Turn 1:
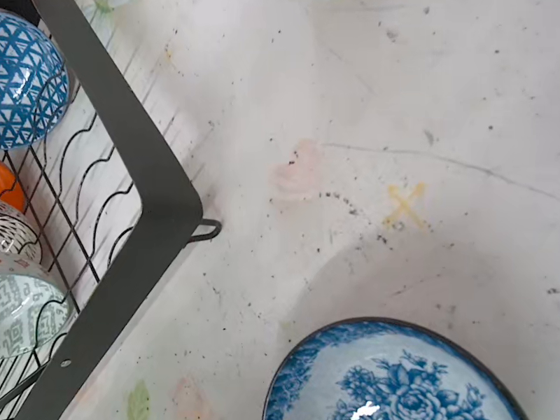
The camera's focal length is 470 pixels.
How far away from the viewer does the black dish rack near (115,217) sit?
~37.0 cm
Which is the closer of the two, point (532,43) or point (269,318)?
point (532,43)
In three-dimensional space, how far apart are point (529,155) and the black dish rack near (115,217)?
~27.7 cm
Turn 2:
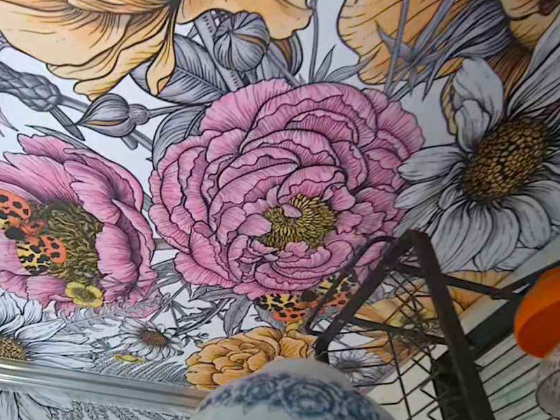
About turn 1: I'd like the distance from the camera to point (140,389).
~35.8 cm
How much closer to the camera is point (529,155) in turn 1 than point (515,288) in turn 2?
32.2 cm
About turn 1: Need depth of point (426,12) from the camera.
~26.5 cm
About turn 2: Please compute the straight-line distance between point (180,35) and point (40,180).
~24.0 cm
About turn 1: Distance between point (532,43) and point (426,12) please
~5.0 cm
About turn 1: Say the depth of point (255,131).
~31.5 cm
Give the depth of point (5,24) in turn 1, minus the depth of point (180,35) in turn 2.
-8.0 cm
